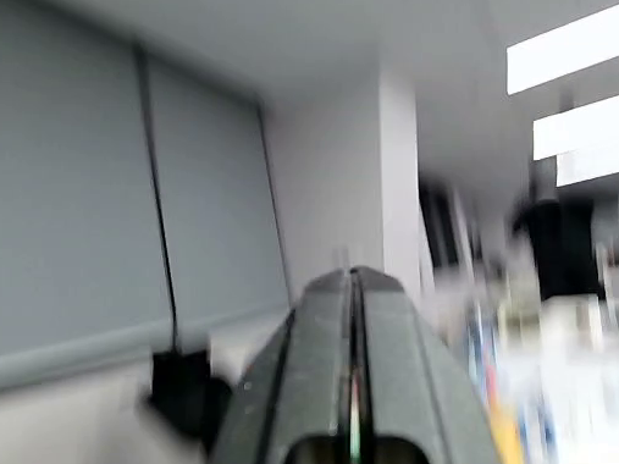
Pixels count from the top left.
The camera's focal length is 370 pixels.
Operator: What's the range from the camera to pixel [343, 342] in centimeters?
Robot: 6.3cm
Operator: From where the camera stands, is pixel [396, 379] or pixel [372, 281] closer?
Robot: pixel [396, 379]
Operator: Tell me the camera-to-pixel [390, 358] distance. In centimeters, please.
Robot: 6.0cm
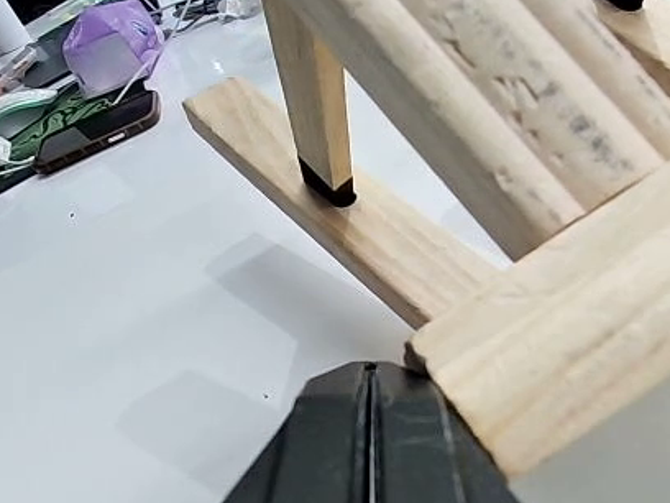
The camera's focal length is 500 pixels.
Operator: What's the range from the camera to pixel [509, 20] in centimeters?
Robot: 12.3cm
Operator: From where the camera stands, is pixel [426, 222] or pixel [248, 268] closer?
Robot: pixel [426, 222]
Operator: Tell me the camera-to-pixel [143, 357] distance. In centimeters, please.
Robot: 30.1cm
